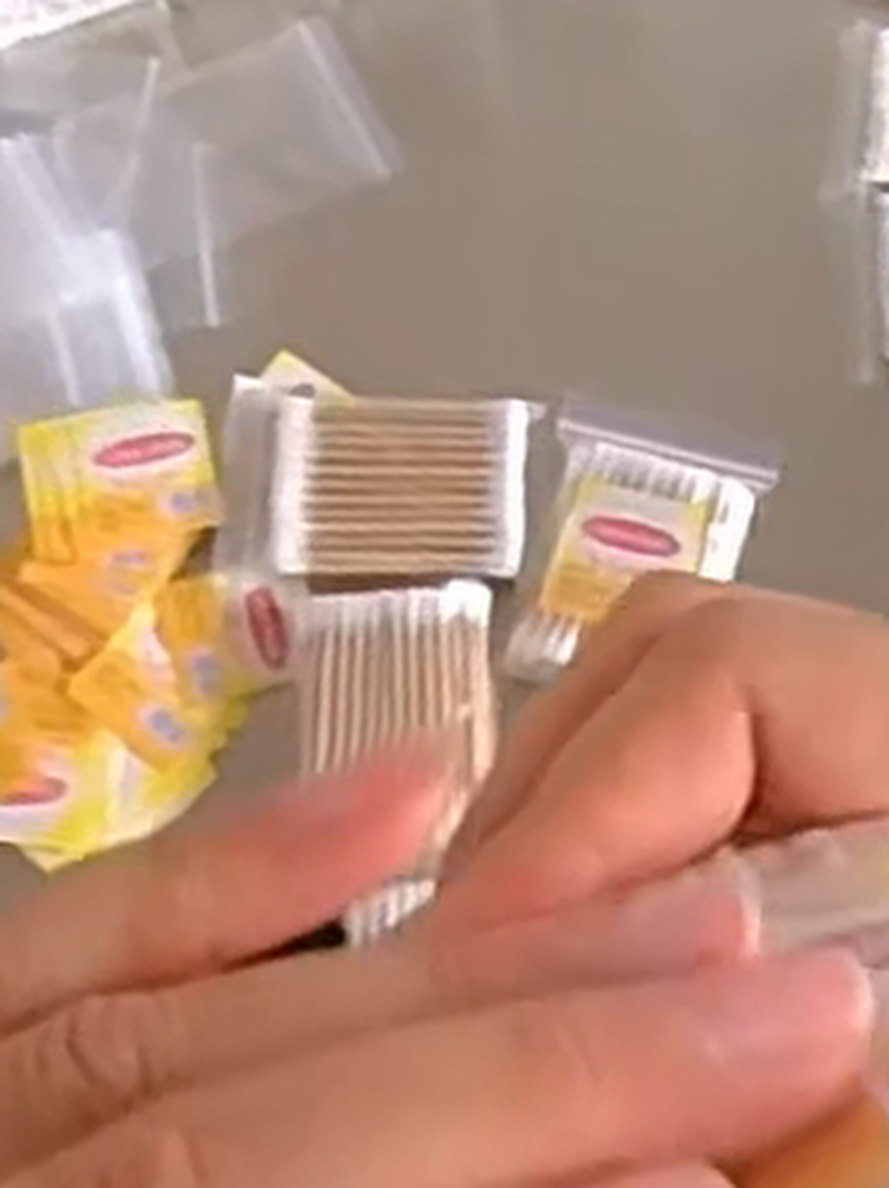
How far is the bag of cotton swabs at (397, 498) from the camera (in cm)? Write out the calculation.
Edges: (224, 481), (528, 500)
True size ~ 9.1 cm
Apparent size = sqrt((528 - 224)**2 + (500 - 481)**2) = 305 px
Focal length ~ 2170 px
Distance = focal length * true size / apparent size = 2170 * 9.1 / 305 = 64.7 cm
